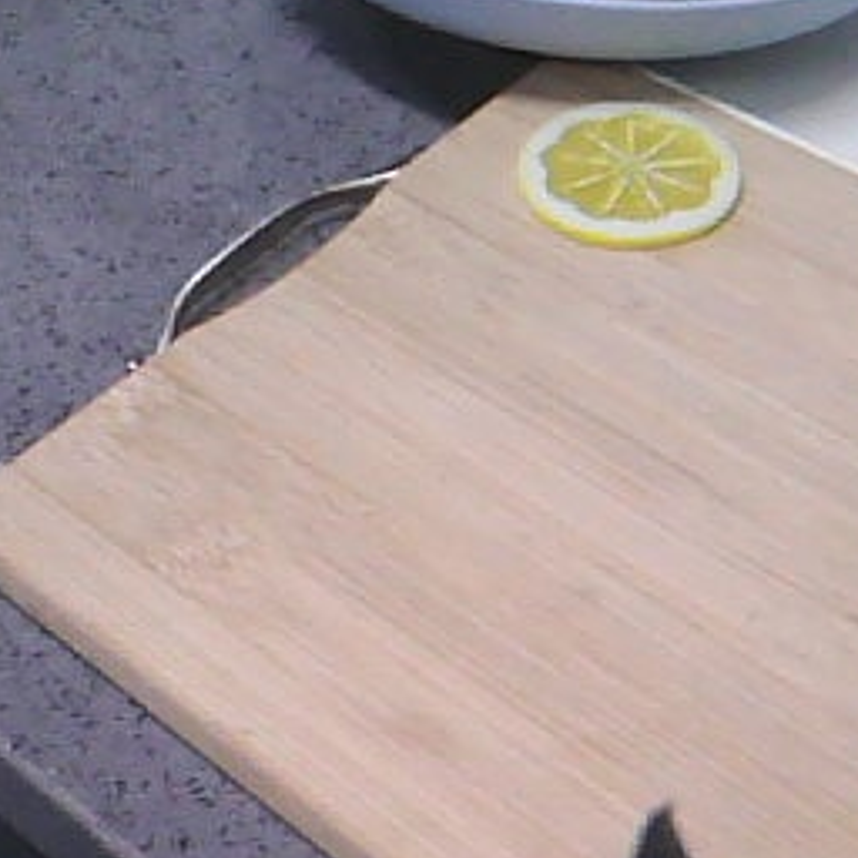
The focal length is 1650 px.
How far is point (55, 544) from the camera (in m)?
0.369
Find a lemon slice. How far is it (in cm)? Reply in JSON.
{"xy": [621, 172], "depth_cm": 43.9}
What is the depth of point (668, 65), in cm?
48.9
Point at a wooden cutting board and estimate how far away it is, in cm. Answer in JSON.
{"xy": [829, 531], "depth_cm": 36.5}
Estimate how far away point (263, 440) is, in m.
0.387
